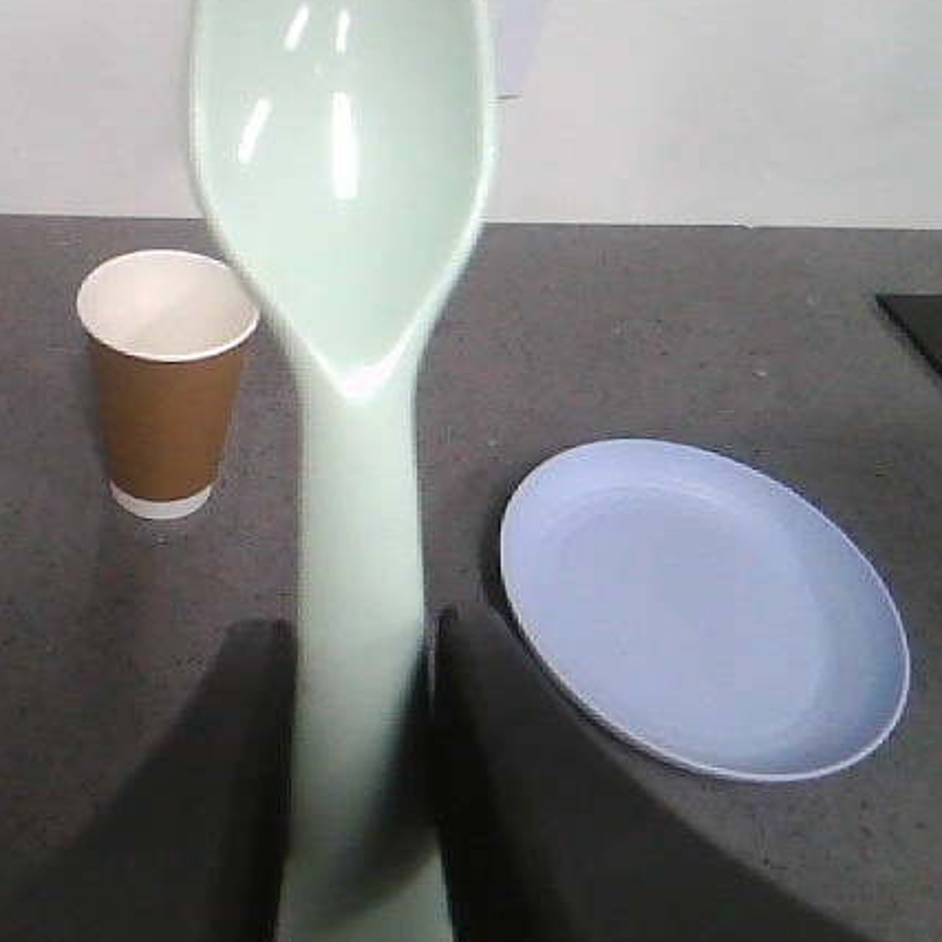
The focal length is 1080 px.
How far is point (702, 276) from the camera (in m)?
0.88
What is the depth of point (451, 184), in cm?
13.7
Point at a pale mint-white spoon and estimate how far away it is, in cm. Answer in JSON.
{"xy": [340, 54], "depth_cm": 14.1}
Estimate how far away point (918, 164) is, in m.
0.94
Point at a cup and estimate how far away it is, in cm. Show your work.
Pixel: (168, 318)
Endpoints: (156, 250), (203, 502)
Apparent size = √((203 − 156)² + (502 − 250)²) = 256 px
Real size ≈ 14.2 cm
Depth = focal length × real size / apparent size = 1080 × 14.2 / 256 = 59.9 cm
